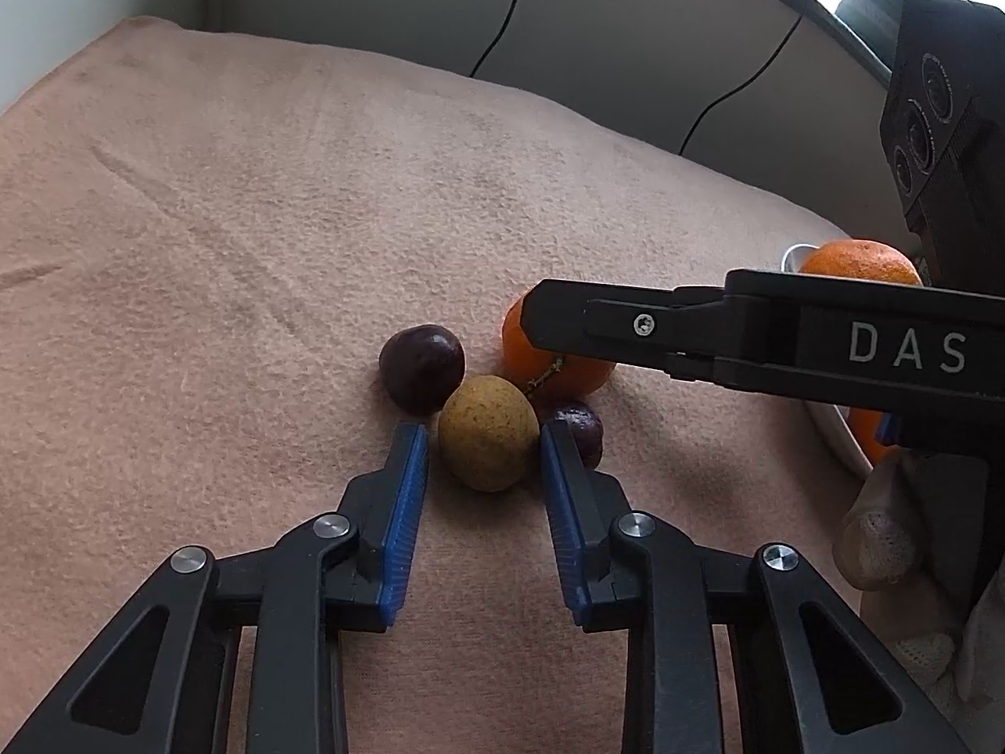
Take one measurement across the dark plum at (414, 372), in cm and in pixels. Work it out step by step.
Actual span ~ 2.4 cm
Edge pixels: (394, 400), (447, 330)
Span in the image = sqrt((447 - 394)**2 + (400 - 330)**2) = 88 px
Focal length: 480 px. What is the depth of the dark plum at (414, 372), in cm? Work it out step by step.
Distance = focal length * actual span / span in the image = 480 * 2.4 / 88 = 13.1 cm
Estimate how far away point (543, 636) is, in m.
0.10
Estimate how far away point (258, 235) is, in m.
0.15
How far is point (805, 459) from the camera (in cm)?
17.2
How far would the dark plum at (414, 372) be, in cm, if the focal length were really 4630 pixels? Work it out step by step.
Distance = focal length * actual span / span in the image = 4630 * 2.4 / 88 = 126.3 cm
